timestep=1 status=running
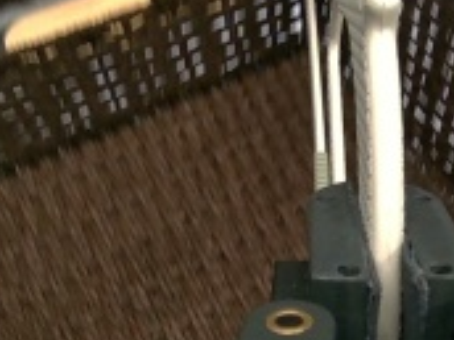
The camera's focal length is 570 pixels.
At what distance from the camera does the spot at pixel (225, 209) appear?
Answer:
Roughly 0.301 metres from the viewpoint.
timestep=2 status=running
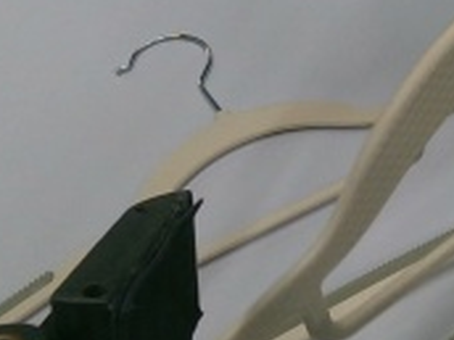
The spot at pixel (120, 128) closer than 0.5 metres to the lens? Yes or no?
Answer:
Yes
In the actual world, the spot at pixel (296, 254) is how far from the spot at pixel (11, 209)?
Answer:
My estimate is 0.137 metres.
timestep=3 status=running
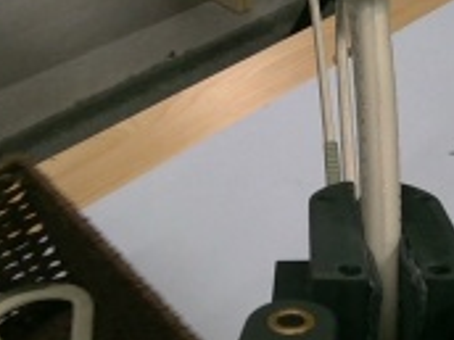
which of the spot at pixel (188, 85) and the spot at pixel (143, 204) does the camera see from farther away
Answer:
The spot at pixel (188, 85) lies farther out.
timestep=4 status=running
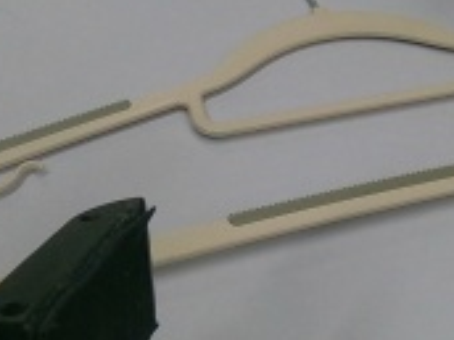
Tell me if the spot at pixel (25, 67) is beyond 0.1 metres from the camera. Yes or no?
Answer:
Yes
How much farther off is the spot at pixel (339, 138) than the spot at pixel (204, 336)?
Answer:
Depth difference is 0.054 metres.
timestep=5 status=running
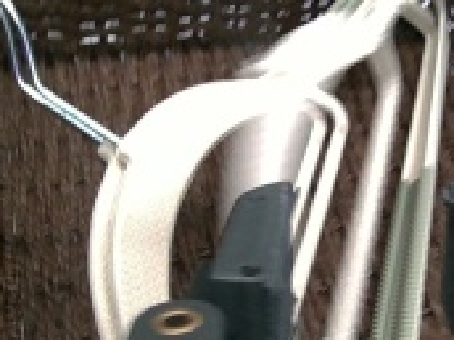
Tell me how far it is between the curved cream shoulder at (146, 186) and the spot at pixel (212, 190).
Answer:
They're about 0.098 metres apart.
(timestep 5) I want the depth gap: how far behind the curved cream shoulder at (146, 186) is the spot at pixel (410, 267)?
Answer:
Approximately 0.072 metres.
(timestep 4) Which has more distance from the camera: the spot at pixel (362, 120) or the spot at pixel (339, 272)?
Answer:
It would be the spot at pixel (362, 120).
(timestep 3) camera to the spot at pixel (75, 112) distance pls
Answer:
Depth: 1.571 metres.
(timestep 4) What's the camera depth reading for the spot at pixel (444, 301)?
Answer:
Looks like 0.190 metres.
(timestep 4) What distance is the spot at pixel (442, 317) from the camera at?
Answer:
0.186 metres or so.
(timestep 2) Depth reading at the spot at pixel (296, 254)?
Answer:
I'd say 0.244 metres.
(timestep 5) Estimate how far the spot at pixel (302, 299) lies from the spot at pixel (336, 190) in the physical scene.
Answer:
0.059 metres or so.
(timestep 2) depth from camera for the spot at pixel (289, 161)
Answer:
The spot at pixel (289, 161) sits about 0.277 metres away.
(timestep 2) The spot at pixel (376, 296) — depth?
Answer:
The depth is 0.221 metres.
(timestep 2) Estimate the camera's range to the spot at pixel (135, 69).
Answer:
Close to 0.335 metres.
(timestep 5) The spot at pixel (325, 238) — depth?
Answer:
Looks like 0.258 metres.
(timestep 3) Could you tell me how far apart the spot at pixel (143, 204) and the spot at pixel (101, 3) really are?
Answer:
It's about 1.667 metres.
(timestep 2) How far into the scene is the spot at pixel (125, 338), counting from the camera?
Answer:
Approximately 0.072 metres.
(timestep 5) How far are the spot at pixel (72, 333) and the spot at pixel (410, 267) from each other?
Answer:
Roughly 0.143 metres.
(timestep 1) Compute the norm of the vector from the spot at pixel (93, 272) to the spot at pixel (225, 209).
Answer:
roughly 0.072 metres
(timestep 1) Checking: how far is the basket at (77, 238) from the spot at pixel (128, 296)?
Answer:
Estimated: 0.044 metres.
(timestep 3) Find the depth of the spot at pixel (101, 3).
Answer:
Somewhere near 1.993 metres.
